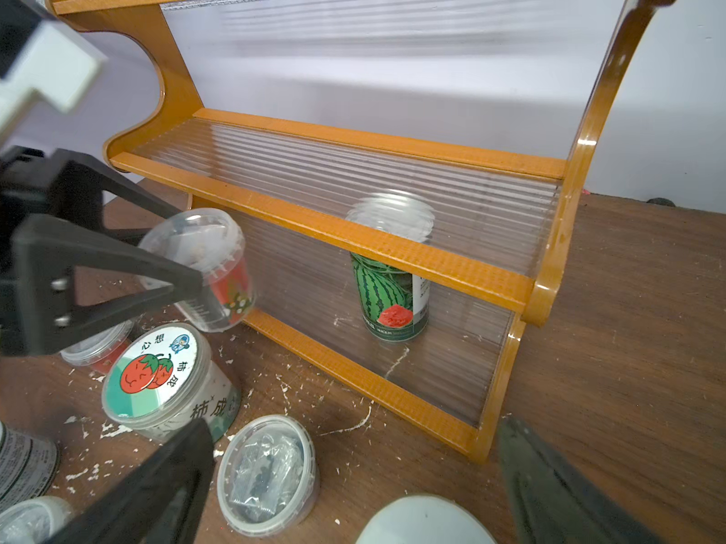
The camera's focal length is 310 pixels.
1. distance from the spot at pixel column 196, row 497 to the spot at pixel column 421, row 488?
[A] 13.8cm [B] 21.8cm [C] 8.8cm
B
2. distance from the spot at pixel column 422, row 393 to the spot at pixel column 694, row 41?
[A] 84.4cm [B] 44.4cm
B
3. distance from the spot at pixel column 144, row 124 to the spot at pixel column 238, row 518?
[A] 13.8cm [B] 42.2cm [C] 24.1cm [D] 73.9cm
B
